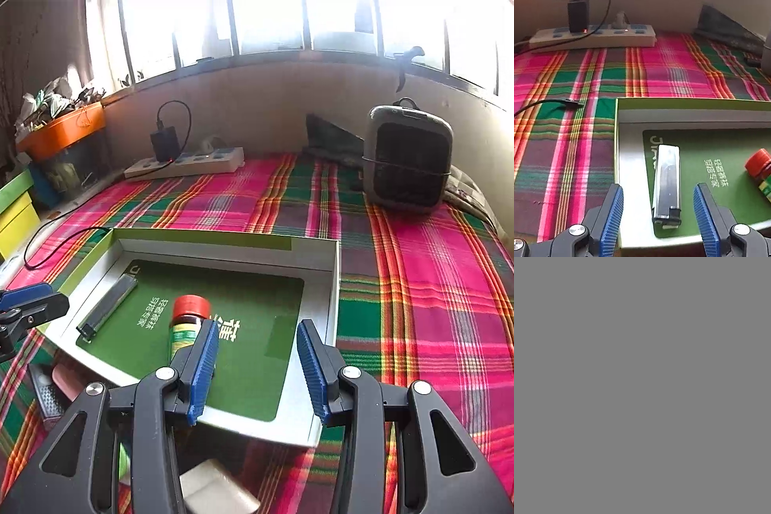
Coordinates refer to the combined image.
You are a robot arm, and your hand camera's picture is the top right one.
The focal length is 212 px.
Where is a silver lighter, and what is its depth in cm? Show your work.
Pixel: (666, 182)
Opposite edges: (654, 186), (679, 186)
Span in the image = 679 - 654 = 25 px
Actual span: about 2.2 cm
Depth = focal length * actual span / span in the image = 212 * 2.2 / 25 = 18.7 cm
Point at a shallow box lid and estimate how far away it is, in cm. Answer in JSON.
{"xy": [706, 107], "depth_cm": 23.1}
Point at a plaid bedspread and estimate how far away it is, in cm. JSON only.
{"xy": [520, 162], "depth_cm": 18.2}
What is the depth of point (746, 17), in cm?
45.3
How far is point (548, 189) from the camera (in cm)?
16.8
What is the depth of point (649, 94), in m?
0.279
